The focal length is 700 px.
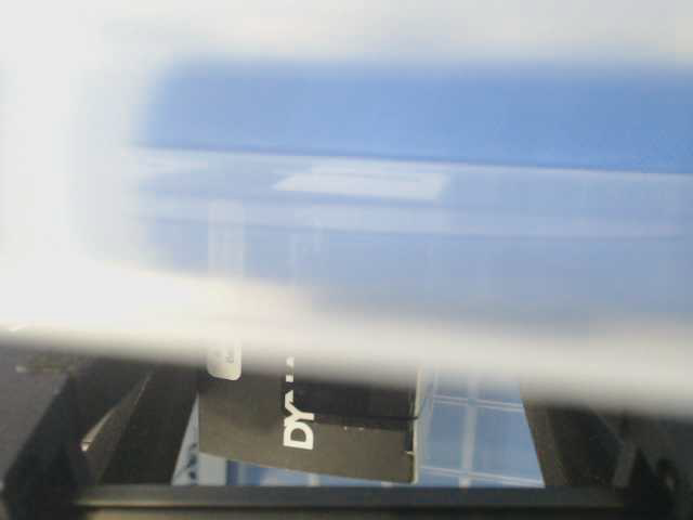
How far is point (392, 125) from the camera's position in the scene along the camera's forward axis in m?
0.18

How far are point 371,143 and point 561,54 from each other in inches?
2.01

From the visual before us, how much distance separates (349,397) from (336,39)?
0.298 feet

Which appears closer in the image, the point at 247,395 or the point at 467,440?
the point at 247,395

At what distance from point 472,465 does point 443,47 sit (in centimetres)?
11.2

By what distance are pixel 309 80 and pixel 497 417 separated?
10.3 cm

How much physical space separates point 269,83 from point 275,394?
0.08 meters

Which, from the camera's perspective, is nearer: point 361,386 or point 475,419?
point 361,386

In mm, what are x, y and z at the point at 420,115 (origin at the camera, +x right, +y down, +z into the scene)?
(20, -39, 179)

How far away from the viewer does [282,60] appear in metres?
0.18

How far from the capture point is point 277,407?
14.3cm

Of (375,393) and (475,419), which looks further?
(475,419)

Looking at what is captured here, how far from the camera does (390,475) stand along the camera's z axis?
0.461ft

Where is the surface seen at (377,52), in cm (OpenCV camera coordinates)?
(0.9, -5.4, 17.6)

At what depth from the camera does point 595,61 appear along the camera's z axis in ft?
0.55

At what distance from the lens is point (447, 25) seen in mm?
171

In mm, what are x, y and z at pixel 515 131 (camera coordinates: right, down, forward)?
(43, -34, 175)

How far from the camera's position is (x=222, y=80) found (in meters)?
0.18

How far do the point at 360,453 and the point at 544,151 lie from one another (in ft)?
0.29

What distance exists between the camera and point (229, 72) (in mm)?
184

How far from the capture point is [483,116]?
0.577 feet
